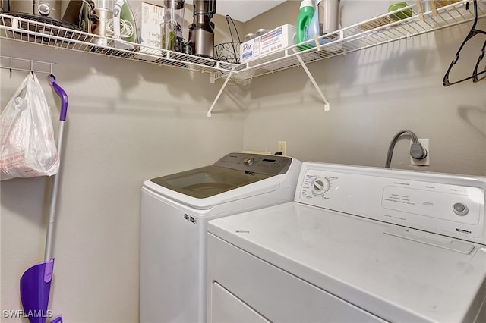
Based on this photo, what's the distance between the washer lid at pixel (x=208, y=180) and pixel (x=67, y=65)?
They're about 0.83 metres apart.
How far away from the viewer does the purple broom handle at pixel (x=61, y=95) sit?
It's 1.37 metres away.
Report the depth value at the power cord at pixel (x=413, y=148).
Roughly 1.25 metres from the viewpoint.
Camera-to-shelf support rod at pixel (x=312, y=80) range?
That's 1.50 metres.
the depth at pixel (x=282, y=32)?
Its depth is about 1.43 metres.
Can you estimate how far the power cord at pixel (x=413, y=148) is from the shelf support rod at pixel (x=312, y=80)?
0.54 metres
